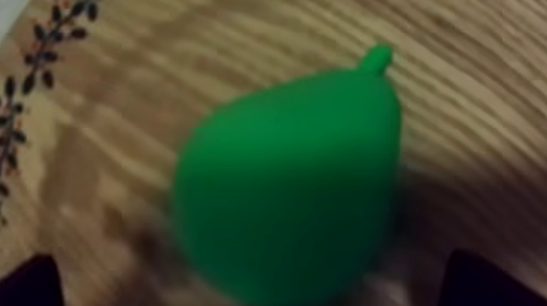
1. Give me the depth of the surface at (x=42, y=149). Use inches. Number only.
9.4
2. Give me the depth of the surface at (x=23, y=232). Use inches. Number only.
9.5
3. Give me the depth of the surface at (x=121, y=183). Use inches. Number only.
9.2
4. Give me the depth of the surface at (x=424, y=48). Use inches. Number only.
7.9
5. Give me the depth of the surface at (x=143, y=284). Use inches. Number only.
9.1
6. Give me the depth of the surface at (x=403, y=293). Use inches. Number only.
8.0
